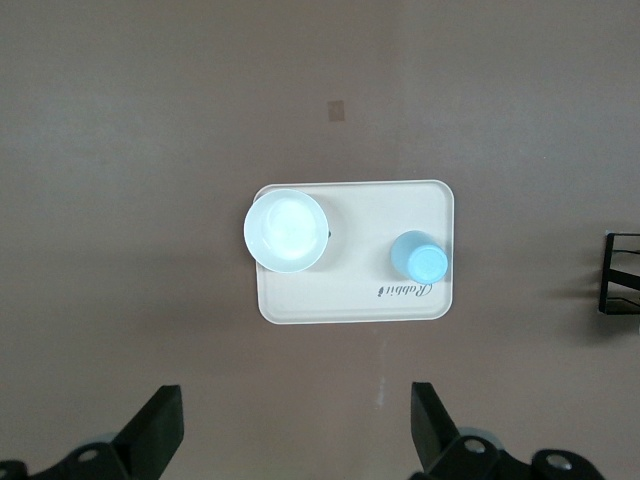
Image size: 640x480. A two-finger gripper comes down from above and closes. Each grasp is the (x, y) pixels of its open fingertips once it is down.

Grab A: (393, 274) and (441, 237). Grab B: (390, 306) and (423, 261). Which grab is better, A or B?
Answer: A

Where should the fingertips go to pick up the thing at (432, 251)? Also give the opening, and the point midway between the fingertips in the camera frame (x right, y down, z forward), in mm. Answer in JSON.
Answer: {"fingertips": [[401, 281], [436, 235]], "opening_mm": 81, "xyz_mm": [136, 20, 552]}

